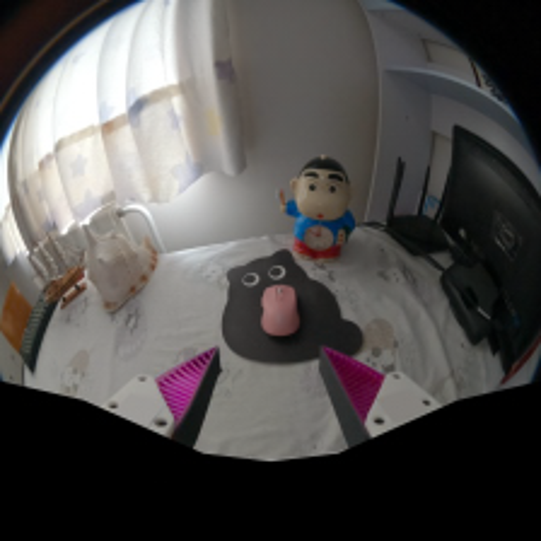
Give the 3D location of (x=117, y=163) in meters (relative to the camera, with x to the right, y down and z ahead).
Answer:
(-0.440, -0.306, 0.420)

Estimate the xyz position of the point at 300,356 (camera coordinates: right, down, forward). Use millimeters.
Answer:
(47, 136, 312)

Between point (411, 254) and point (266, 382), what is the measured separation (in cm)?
46.0

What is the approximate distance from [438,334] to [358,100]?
68.3cm

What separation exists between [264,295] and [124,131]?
0.57 metres

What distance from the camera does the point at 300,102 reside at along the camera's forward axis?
0.47 meters

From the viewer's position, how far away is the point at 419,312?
1.124ft

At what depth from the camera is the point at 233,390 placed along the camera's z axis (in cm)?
27.7

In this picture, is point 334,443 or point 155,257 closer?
point 334,443

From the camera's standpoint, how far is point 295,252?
47.5 centimetres

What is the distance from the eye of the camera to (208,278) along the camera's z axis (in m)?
0.44

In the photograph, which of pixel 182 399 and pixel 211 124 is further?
pixel 211 124

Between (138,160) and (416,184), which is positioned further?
(416,184)

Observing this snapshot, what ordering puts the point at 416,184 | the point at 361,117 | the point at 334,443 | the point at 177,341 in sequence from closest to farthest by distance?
the point at 334,443, the point at 177,341, the point at 361,117, the point at 416,184

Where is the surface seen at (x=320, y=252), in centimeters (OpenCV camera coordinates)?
(10.6, -3.7, 44.7)

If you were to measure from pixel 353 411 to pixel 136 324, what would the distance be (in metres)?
0.42

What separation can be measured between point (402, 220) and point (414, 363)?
41.1 centimetres

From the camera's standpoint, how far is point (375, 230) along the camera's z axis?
1.755ft

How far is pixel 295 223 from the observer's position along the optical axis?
435 millimetres

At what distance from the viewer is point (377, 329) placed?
1.086 feet

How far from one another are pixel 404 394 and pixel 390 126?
2.433 feet

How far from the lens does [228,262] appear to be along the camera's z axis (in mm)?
471

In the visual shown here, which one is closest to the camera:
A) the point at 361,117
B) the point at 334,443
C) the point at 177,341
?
the point at 334,443
